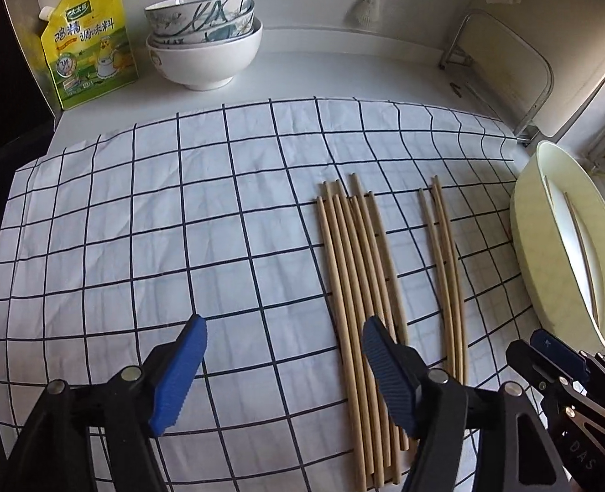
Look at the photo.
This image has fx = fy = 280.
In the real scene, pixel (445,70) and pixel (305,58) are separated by 30.0 centimetres, point to point.
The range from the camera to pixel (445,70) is 42.5 centimetres.
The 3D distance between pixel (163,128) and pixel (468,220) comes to 32.7 centimetres.
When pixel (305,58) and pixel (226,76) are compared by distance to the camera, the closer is pixel (226,76).
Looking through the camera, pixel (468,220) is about 26.0 centimetres away.
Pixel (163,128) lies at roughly 23.3 centimetres from the camera.
